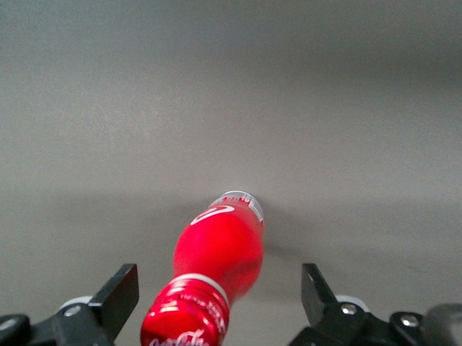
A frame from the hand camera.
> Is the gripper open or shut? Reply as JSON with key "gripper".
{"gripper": "open"}
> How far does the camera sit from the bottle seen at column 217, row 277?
11.2 cm
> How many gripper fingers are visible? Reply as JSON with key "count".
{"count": 2}
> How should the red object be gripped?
Close the jaws gently around its narrow middle so it doesn't slip or get crushed.
